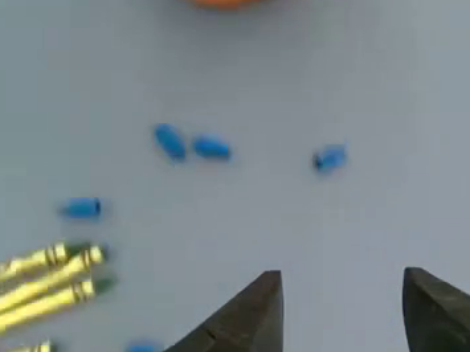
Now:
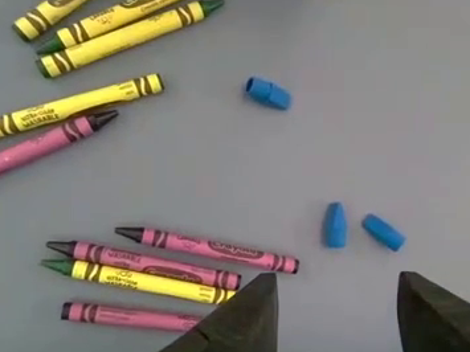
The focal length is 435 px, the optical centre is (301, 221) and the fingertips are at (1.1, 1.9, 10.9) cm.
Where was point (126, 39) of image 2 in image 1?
[26, 314]
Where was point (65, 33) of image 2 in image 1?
out of view
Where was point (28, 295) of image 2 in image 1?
out of view
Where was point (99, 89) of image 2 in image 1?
out of view
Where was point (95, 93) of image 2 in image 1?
out of view
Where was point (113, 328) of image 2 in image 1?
out of view
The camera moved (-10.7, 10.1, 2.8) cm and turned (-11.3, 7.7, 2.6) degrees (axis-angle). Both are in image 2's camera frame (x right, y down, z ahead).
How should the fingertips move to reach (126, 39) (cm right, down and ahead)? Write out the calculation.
In image 1: (26, 314)
Lens distortion: small
With the camera's turn undone = (26, 314) rotated by (11.3, -7.7, -2.6) degrees = (-52, 246)
Disparity in y = 246 - 39 = 207 px
Pixels from centre = 246 - 221 = 25 px
Depth = (focal length * move down - pixels from centre * move ahead) / disparity = (435 * 10.1 - 25 * 2.8) / 207 = (4393.5 - 70) / 207 = 4323.5 / 207 = 20.9 cm
Right of the camera = (x - centre x) * depth / focal length = (126 - 301) * 20.9 / 435 = -8.4 cm
Down from the camera = (y - centre y) * depth / focal length = (39 - 221) * 20.9 / 435 = -8.7 cm
From the fingertips = (right, down, depth) - fingertips = (-8.4, -8.7, 20.9) - (1.1, 1.9, 10.9) = (-9.5, -10.6, 10.0) cm
Between the fingers? no
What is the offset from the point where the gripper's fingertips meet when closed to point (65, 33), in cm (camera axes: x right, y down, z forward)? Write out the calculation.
In image 1: out of view, so can't triangulate
Depth ≈ 19.5 cm
Right of the camera = (x - centre x) * depth / focal length = (65 - 301) * 19.5 / 435 = -10.6 cm
Down from the camera = (y - centre y) * depth / focal length = (33 - 221) * 19.5 / 435 = -8.4 cm
From the fingertips = (right, down, depth) - fingertips = (-10.6, -8.4, 19.5) - (1.1, 1.9, 10.9) = (-11.7, -10.3, 8.6) cm
Between the fingers? no
